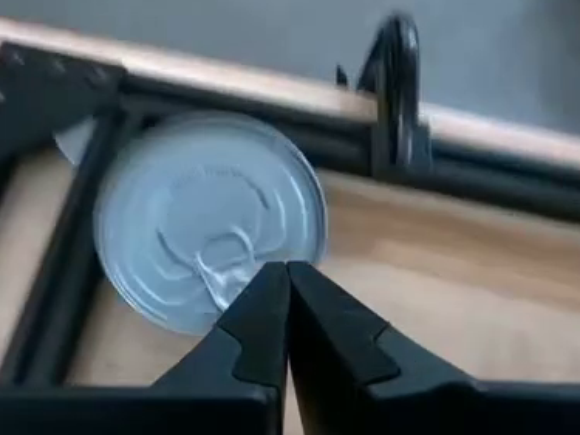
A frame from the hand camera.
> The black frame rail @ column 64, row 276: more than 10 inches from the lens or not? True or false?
False
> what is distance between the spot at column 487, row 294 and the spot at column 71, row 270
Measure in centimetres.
~17.9 centimetres
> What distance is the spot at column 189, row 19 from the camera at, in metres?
~1.155 metres
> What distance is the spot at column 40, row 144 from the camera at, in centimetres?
~22.4 centimetres
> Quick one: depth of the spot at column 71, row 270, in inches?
~8.0 inches
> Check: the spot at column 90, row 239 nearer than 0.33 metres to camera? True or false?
True
